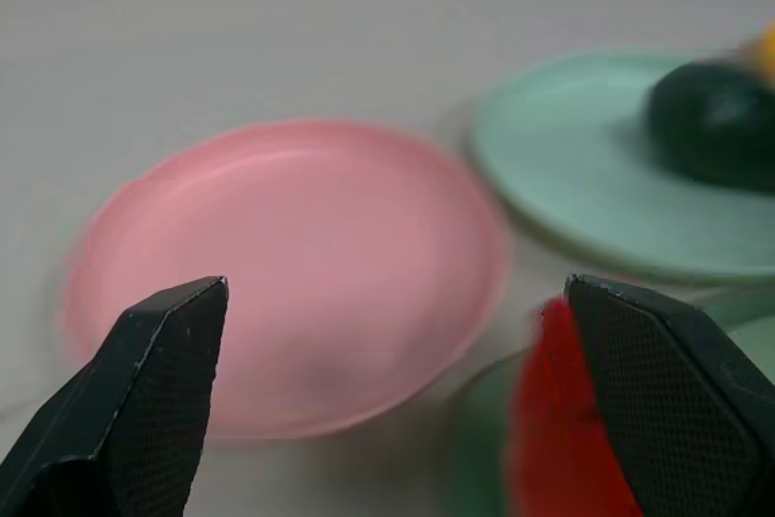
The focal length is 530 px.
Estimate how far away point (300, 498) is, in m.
0.172
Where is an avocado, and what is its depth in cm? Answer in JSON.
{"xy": [713, 113], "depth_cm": 24.3}
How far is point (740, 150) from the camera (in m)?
0.240
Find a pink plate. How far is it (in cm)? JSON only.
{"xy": [359, 248], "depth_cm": 25.8}
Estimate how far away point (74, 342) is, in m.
0.210
